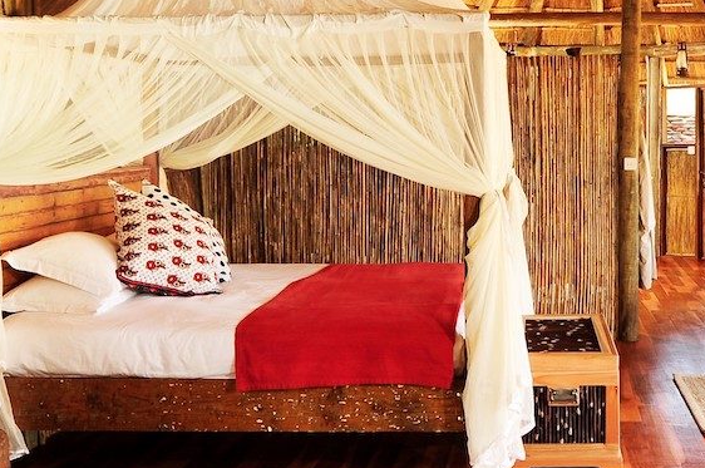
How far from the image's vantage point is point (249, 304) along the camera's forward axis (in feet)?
12.5

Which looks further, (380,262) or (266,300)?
(380,262)

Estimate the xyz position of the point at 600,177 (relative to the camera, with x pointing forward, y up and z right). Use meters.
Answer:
(5.65, 0.35, 1.55)

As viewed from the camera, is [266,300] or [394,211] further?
[394,211]

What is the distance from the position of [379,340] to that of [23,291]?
1439 mm

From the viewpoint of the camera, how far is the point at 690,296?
7.01 m

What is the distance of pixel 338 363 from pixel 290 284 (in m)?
1.01

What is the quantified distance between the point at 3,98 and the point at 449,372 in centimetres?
187

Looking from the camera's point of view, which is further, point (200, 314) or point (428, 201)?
point (428, 201)

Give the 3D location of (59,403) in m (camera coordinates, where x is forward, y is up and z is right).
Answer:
(3.51, -0.59, -1.02)

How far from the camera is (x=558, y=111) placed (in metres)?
5.61

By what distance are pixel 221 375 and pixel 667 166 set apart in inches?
271

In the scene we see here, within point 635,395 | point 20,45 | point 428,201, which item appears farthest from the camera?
point 428,201

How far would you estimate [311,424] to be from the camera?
11.0 feet

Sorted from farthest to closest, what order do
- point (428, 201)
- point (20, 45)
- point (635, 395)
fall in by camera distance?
point (428, 201)
point (635, 395)
point (20, 45)

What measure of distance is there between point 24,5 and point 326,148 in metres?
1.79

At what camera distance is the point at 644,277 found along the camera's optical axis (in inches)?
263

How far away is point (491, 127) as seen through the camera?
10.2 ft

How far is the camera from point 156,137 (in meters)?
3.51

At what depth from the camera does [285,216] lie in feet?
18.3

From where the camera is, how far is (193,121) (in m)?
3.50

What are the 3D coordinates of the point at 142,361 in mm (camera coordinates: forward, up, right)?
(3428, -444, -722)

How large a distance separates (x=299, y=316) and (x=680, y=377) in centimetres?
239
